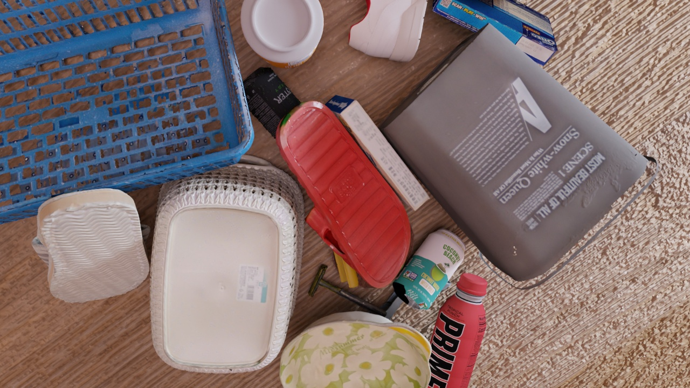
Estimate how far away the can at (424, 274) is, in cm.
63.7
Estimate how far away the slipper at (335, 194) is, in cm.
58.0
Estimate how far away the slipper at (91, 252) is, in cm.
52.8
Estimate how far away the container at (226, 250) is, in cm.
58.1
